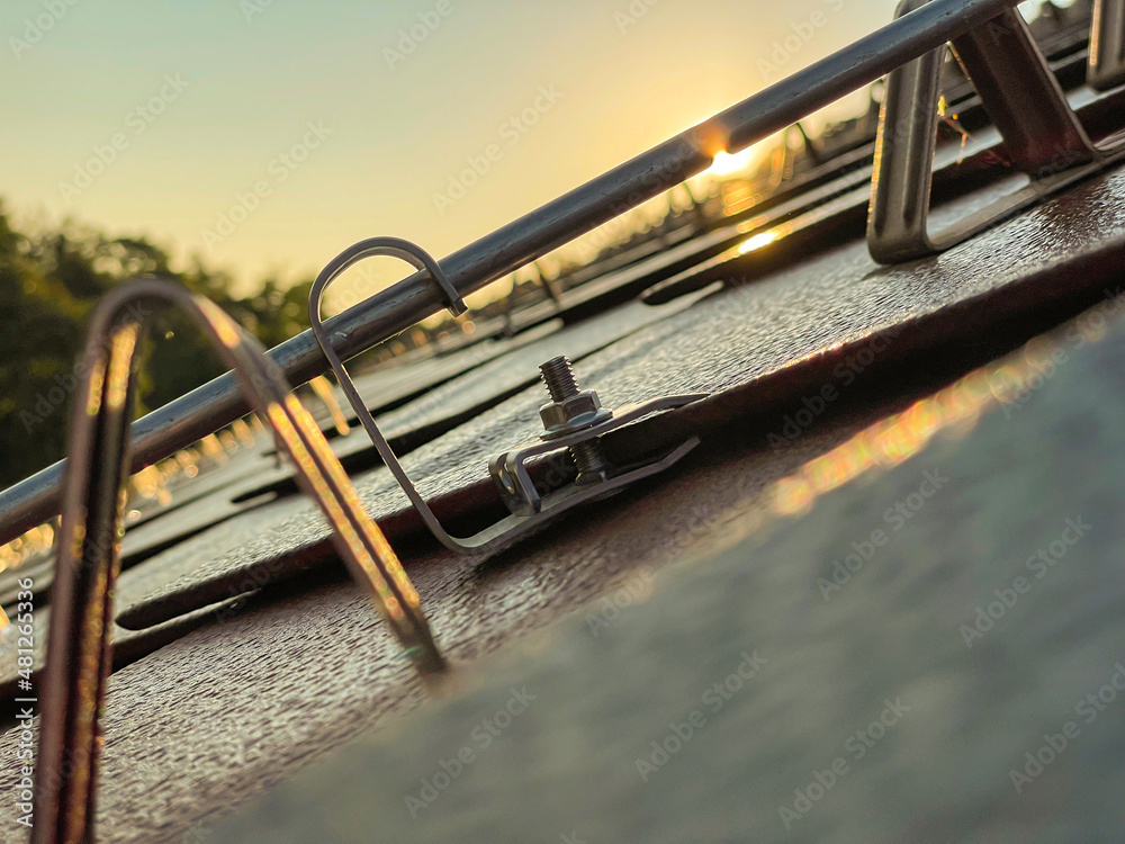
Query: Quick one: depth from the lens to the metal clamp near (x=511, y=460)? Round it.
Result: 0.30 m.
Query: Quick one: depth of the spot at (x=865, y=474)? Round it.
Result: 0.29 m.
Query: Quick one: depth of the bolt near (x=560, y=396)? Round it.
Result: 0.32 m.
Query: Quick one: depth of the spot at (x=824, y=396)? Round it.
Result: 0.32 m.
